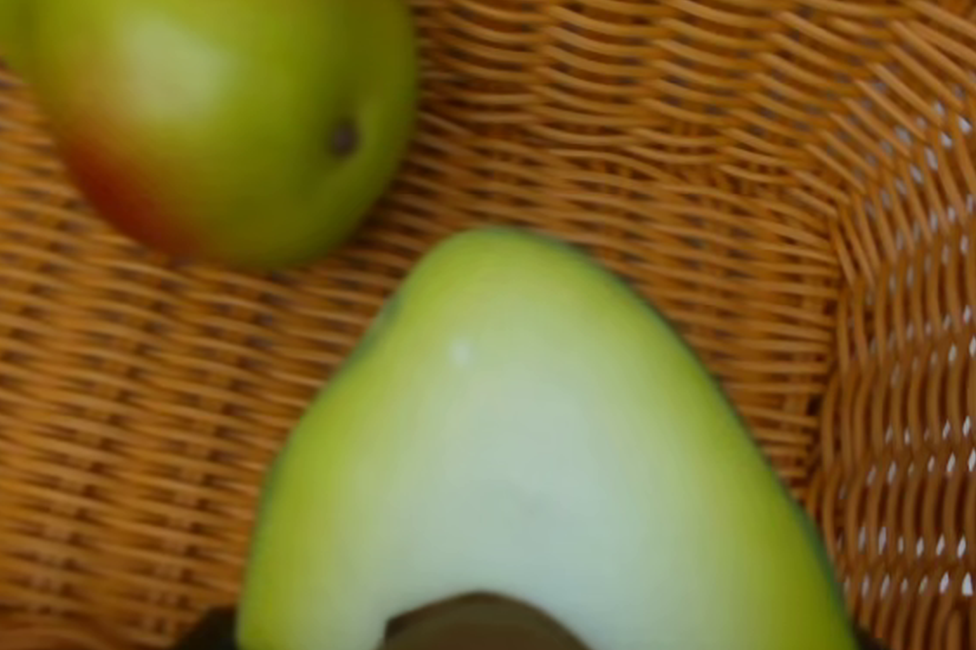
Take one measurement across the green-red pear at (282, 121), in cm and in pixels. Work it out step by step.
Actual size: about 6.2 cm
Edge pixels: (49, 121), (413, 121)
Size in pixels = 413 - 49 = 364 px
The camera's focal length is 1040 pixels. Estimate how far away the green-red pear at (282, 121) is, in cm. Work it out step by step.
Distance = focal length * actual size / size in pixels = 1040 * 6.2 / 364 = 17.7 cm
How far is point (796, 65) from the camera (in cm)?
21.8
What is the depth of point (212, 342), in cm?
22.3
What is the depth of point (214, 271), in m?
0.226
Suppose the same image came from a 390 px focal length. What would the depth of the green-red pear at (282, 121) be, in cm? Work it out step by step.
Distance = focal length * actual size / size in pixels = 390 * 6.2 / 364 = 6.6 cm
